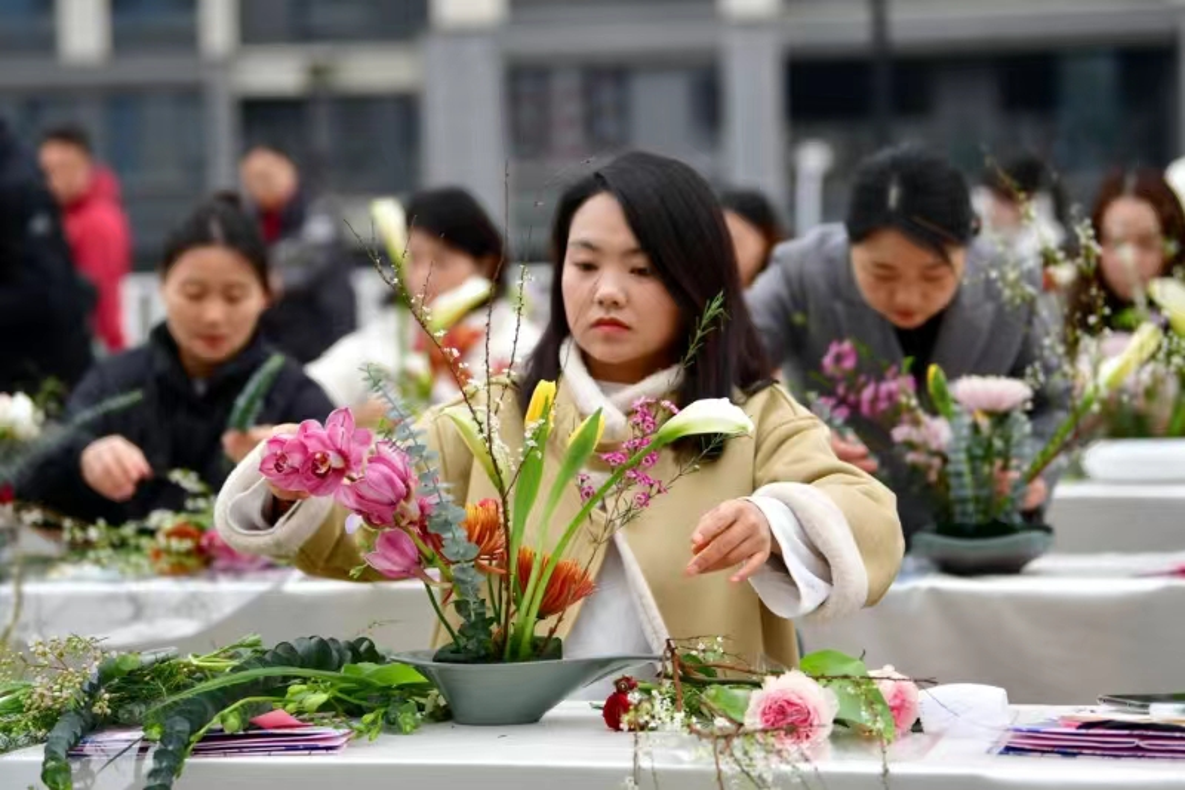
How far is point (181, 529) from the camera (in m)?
6.490
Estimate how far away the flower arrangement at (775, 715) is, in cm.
354.8
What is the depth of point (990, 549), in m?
6.100
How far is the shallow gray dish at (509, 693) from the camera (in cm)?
376.9
